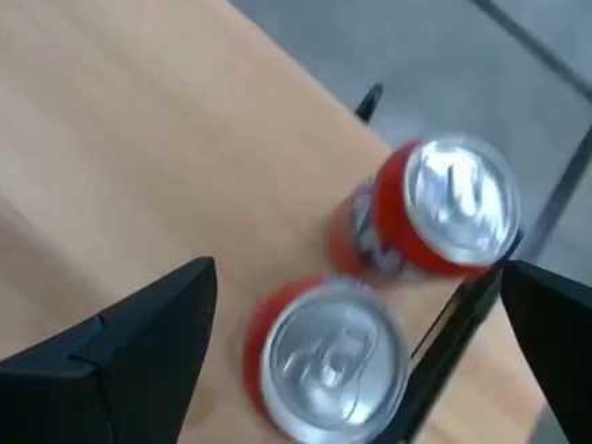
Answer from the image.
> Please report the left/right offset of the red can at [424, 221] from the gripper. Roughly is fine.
It's 0.03 m to the right.
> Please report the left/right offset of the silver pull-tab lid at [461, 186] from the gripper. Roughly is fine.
It's 0.04 m to the right.
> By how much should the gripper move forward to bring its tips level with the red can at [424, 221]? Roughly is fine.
I'd say 0.07 m.
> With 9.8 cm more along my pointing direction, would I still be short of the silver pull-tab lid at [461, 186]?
No
